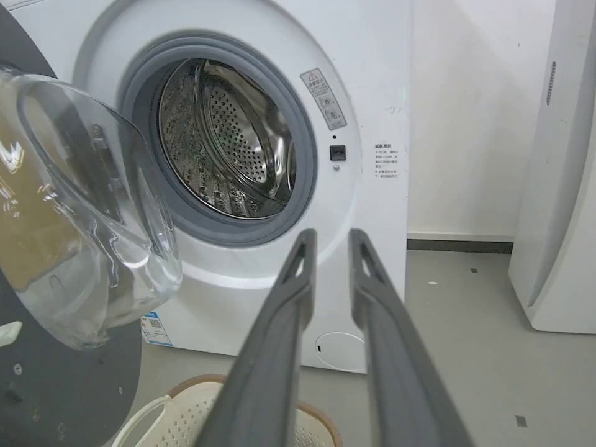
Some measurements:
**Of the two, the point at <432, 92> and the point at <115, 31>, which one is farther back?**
the point at <432, 92>

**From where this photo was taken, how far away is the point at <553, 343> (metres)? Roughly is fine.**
~0.61 metres

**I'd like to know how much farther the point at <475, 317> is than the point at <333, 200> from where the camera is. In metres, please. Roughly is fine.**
~0.25 metres

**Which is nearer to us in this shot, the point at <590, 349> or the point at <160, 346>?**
the point at <590, 349>

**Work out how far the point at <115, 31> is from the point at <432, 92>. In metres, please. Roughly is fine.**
~0.69 metres

